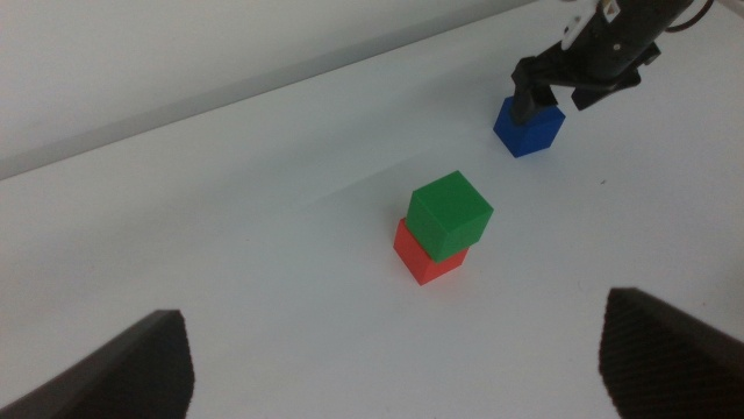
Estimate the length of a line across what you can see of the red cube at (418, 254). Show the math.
Physical span ≈ 6.1 cm
Edges: (393, 242), (451, 270)
Span in the image = sqrt((451 - 393)^2 + (270 - 242)^2) = 64 px
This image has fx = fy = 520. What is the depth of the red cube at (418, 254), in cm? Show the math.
Depth = focal length * physical span / span in the image = 520 * 6.1 / 64 = 49.6 cm
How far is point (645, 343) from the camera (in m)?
0.100
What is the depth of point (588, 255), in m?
0.534
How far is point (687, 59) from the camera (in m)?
0.742
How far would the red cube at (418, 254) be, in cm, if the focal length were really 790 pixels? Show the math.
Depth = focal length * physical span / span in the image = 790 * 6.1 / 64 = 75.3 cm
